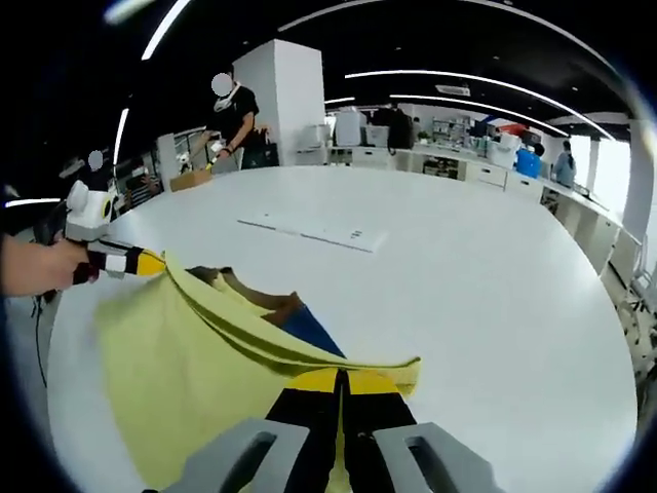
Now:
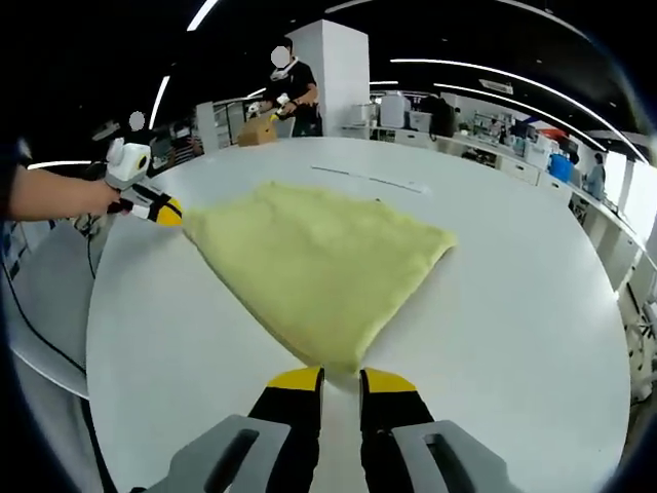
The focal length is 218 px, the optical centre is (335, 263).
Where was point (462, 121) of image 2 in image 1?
[421, 130]
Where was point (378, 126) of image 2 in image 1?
[334, 146]
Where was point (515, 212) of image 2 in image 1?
[503, 252]
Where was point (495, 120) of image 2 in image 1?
[453, 124]
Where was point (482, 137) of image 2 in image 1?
[442, 143]
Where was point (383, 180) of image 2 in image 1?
[319, 234]
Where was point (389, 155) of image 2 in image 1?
[336, 187]
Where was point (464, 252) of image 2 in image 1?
[431, 385]
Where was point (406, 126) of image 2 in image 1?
[362, 143]
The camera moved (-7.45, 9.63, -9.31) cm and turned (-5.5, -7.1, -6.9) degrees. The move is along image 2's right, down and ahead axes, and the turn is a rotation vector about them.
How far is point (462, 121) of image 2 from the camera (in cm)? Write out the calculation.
Same point in image 1: (421, 130)
Lens distortion: too large to triangulate
Depth by eye ≈ 394.4 cm
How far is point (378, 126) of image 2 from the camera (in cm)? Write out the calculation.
Same point in image 1: (334, 146)
Lens distortion: too large to triangulate
Depth by eye ≈ 218.5 cm
